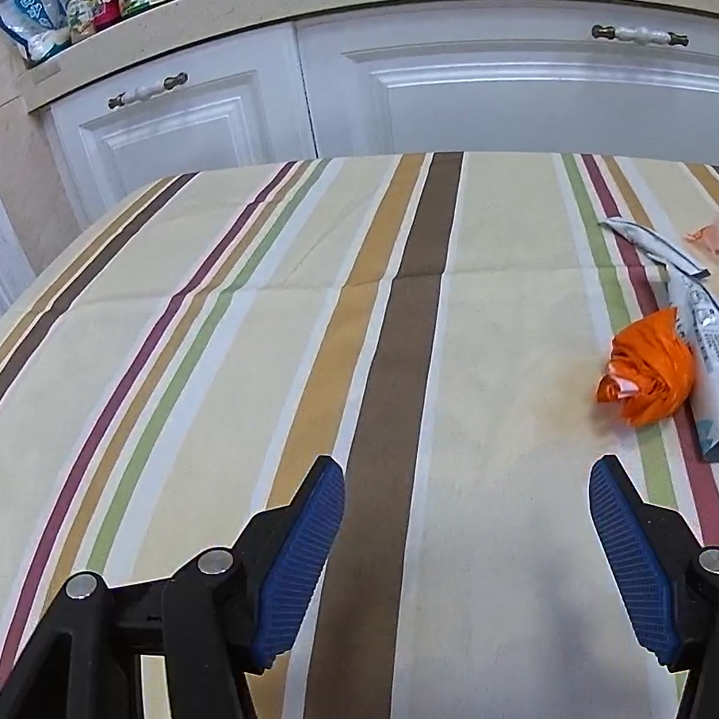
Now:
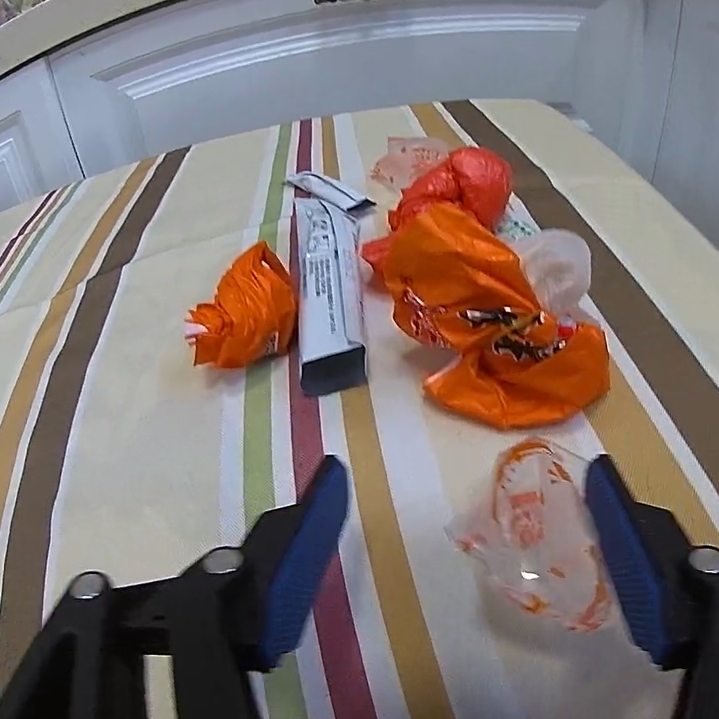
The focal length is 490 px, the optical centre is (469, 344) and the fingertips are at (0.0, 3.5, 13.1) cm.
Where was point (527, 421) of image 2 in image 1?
out of view
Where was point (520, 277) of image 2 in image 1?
out of view
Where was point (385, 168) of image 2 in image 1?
[711, 239]
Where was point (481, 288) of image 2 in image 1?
out of view
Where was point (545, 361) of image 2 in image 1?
out of view
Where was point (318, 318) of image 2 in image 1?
out of view
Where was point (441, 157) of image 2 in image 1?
out of view
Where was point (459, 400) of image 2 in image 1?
out of view
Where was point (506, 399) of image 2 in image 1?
out of view
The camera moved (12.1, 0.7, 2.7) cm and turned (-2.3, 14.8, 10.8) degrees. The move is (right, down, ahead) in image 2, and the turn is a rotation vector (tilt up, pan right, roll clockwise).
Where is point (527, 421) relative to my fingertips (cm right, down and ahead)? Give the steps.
In image 1: out of view, so can't triangulate
Depth by eye ≈ 17.1 cm
Right of the camera = (x - centre x) · depth / focal length = (527 - 469) · 17.1 / 490 = 2.0 cm
Down from the camera = (y - centre y) · depth / focal length = (421 - 344) · 17.1 / 490 = 2.7 cm
From the fingertips = (right, down, depth) - fingertips = (2.0, 2.7, 17.1) - (0.0, 3.5, 13.1) = (2.0, -0.8, 4.0) cm
Between the fingers? no
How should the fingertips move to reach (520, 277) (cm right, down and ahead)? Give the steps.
In image 1: out of view, so can't triangulate
Depth by eye ≈ 15.6 cm
Right of the camera = (x - centre x) · depth / focal length = (520 - 469) · 15.6 / 490 = 1.6 cm
Down from the camera = (y - centre y) · depth / focal length = (277 - 344) · 15.6 / 490 = -2.1 cm
From the fingertips = (right, down, depth) - fingertips = (1.6, -2.1, 15.6) - (0.0, 3.5, 13.1) = (1.6, -5.6, 2.5) cm
Between the fingers? no
